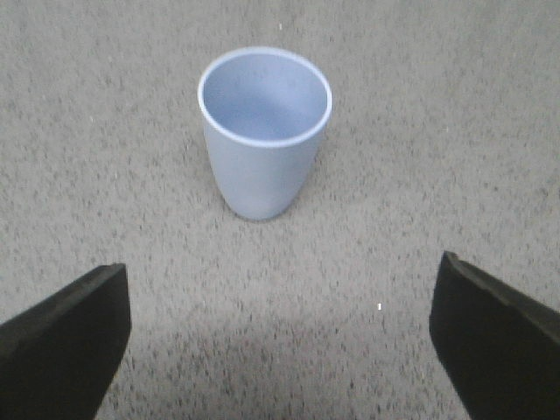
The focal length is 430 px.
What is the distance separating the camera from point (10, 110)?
1.186 ft

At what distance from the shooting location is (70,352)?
0.074 meters

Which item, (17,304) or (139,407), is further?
(17,304)

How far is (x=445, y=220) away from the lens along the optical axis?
340mm

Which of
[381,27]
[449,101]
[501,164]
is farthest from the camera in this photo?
[381,27]

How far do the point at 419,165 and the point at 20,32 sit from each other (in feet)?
1.291

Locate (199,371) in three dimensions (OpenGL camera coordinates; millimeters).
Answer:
(-49, -110, -263)

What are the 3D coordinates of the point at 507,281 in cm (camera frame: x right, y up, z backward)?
(16.5, -6.6, -31.6)

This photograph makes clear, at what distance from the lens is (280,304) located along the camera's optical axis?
29.1cm

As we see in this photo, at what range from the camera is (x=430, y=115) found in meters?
0.404

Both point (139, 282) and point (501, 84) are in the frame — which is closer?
point (139, 282)

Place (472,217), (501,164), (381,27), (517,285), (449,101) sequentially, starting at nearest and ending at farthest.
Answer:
(517,285), (472,217), (501,164), (449,101), (381,27)

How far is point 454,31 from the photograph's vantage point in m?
0.478

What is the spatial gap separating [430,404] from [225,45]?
355 millimetres

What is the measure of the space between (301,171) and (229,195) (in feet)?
0.194

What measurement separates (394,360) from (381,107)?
0.227 metres

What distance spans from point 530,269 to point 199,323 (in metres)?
0.245

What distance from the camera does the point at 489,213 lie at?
0.347m

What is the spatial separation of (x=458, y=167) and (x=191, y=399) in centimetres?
27.7

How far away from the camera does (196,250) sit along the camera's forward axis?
307mm

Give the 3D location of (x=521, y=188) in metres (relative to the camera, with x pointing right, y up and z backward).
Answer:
(0.202, 0.002, -0.365)

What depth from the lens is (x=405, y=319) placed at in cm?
29.2

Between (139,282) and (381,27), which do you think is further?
(381,27)
